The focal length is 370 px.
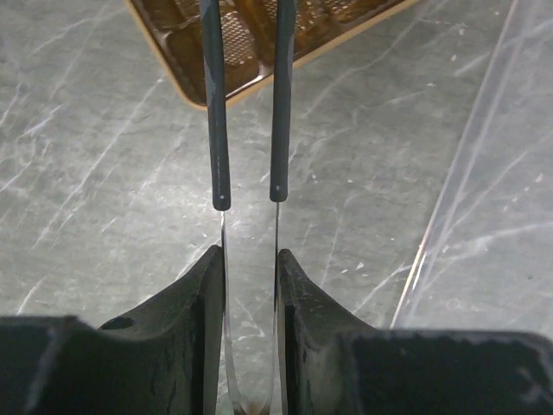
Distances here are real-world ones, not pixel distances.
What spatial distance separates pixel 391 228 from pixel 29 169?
0.920 feet

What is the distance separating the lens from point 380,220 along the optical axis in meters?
0.288

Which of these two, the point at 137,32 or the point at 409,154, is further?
the point at 409,154

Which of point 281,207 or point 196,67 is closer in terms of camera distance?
point 196,67

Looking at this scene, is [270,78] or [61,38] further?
[61,38]

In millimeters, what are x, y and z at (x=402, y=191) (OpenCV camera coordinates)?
(93, -12, 279)

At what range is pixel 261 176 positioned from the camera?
277 mm

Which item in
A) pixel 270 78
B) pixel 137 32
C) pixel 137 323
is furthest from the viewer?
pixel 137 32

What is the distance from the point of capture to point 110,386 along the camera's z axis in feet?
0.154

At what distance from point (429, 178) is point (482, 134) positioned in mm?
46

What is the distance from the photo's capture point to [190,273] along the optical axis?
0.361 feet

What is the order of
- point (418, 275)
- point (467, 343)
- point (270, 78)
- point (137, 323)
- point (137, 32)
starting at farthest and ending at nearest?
point (418, 275), point (137, 32), point (270, 78), point (137, 323), point (467, 343)

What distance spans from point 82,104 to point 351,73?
0.618 feet

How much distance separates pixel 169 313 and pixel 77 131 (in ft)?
0.772

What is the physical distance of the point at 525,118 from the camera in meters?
0.259

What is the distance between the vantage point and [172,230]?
0.293m

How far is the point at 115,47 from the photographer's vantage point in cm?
24.7

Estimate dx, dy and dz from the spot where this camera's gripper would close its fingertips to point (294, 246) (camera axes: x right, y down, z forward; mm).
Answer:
(23, 13, 147)

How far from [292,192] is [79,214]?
0.168 meters

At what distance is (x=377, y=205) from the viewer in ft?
0.929

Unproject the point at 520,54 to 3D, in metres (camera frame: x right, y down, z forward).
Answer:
(0.159, -0.100, 0.245)

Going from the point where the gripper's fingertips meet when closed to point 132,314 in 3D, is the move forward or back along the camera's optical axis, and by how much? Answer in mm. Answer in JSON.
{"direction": "back", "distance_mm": 68}

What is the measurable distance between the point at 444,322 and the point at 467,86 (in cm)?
19.3

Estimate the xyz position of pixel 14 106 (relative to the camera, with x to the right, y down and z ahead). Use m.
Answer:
(-0.188, -0.072, 0.261)

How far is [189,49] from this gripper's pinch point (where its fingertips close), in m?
0.126

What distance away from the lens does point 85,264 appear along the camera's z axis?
0.305m

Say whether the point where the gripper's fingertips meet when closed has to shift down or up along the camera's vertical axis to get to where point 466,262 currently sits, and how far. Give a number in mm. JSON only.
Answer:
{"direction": "down", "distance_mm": 25}
